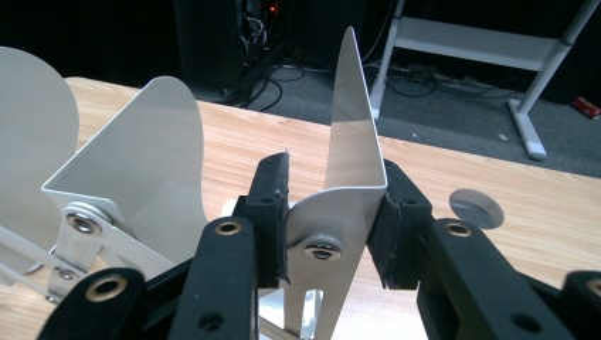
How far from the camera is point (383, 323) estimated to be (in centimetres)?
21.4

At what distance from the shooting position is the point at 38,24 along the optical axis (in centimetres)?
97.4

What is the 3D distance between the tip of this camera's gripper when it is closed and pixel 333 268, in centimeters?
3.0

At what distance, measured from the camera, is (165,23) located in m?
1.130

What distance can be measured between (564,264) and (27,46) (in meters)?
1.372

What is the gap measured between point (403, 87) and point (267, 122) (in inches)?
60.92

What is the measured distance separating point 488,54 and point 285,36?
3.429ft

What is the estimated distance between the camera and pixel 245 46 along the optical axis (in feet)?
4.844

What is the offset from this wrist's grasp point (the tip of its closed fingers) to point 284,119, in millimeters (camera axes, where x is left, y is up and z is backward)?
(28, 69, -270)

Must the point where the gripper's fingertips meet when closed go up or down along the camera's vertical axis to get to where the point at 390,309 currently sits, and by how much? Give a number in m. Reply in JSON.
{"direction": "down", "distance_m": 0.094}

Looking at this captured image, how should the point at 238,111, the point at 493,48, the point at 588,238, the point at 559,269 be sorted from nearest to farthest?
the point at 559,269
the point at 588,238
the point at 238,111
the point at 493,48

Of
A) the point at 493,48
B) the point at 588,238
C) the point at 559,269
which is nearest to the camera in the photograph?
the point at 559,269

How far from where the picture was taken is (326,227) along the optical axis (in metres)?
0.085

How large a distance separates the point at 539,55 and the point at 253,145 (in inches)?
64.48

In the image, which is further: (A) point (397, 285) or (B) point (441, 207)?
(B) point (441, 207)

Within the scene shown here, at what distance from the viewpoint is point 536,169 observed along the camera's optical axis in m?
0.338

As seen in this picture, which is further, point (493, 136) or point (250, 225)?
point (493, 136)

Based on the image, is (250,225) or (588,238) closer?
(250,225)

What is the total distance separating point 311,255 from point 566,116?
212.1cm

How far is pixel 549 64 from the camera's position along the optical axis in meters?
1.376

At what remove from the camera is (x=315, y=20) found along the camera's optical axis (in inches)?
62.08

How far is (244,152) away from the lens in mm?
336

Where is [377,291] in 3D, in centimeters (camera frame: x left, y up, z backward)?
(-5.9, -9.1, -23.1)

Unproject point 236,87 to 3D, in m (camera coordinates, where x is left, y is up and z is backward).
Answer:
(0.297, 0.386, -1.436)

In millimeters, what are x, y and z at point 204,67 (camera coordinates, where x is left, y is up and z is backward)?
(420, 454, -1358)

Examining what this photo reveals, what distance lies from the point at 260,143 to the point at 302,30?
1.522 metres

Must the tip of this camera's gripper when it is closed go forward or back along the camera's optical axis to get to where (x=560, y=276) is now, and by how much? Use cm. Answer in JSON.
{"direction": "forward", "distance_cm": 13.3}
